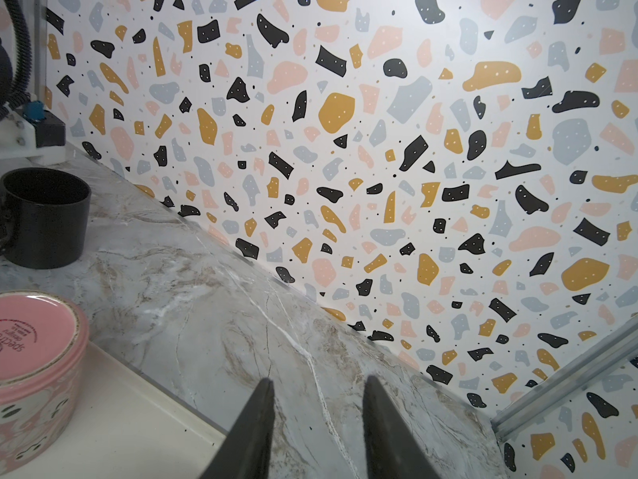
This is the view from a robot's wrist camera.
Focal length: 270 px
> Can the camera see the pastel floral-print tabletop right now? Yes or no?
no
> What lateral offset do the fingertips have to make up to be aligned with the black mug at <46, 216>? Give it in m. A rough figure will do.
0.32 m left
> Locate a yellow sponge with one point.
no yellow sponge visible
